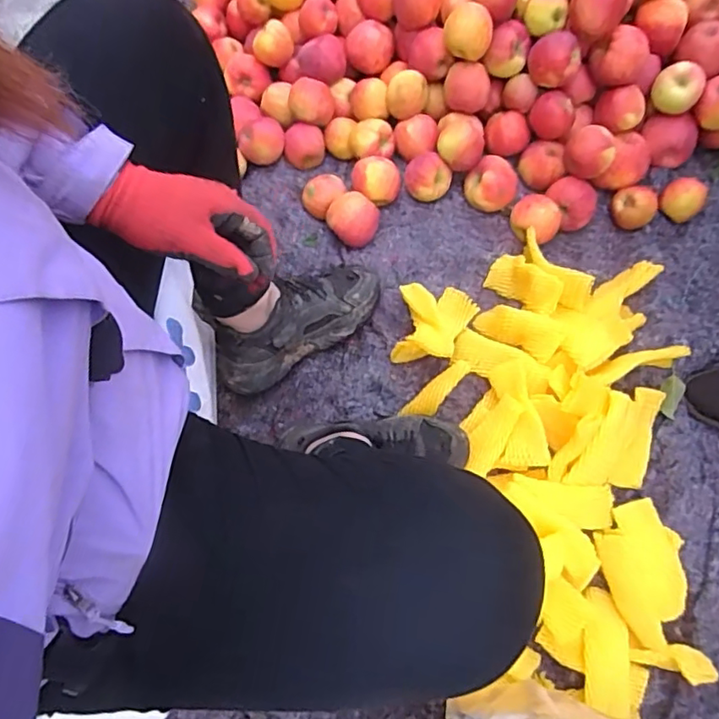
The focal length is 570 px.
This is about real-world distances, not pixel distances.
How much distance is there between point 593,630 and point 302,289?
24.55 inches

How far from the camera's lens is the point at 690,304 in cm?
90.9

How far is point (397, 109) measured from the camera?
1002mm

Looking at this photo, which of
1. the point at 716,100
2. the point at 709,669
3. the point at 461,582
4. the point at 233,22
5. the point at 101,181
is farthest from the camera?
the point at 233,22

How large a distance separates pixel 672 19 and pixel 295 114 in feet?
2.121

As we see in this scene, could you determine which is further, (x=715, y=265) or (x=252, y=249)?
(x=715, y=265)

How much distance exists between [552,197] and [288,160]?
1.543 feet

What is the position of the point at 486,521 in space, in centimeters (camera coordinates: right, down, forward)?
(9.0, 11.6, 40.5)

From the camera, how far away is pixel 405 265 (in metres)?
0.950

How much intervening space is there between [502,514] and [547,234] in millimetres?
642

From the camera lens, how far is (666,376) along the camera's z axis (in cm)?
86.4

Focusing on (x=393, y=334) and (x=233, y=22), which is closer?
(x=393, y=334)

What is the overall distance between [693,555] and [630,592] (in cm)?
11.4

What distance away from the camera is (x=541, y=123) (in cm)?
96.9

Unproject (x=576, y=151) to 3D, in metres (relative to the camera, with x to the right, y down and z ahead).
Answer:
(0.356, -0.341, 0.931)

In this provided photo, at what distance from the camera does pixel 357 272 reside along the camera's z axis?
91.3 cm

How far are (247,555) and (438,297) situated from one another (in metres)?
0.590

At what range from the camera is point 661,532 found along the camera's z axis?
0.782m

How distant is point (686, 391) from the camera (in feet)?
2.858

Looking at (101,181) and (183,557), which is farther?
(101,181)

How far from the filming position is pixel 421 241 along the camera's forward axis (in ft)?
3.135

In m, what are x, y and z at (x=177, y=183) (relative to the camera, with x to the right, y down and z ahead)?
(-0.150, -0.146, 0.470)

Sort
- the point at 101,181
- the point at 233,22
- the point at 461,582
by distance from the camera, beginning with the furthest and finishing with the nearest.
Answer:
the point at 233,22, the point at 101,181, the point at 461,582
